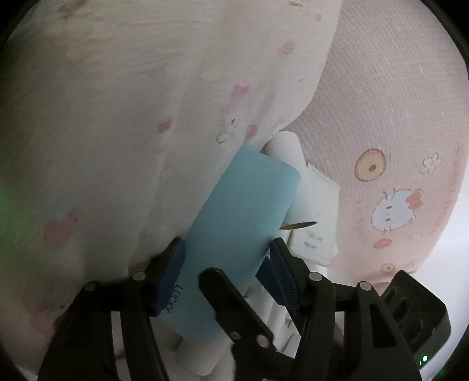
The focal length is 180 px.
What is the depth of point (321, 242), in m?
0.217
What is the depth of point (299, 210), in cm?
16.4
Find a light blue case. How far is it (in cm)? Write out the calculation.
Position in the image: (230, 236)
Endpoints: (191, 227), (260, 264)
Apparent size = sqrt((260 - 191)^2 + (264 - 227)^2) = 78 px
True size ≈ 5.5 cm
Depth = focal length * true size / apparent size = 180 * 5.5 / 78 = 12.7 cm
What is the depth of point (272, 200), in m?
0.127
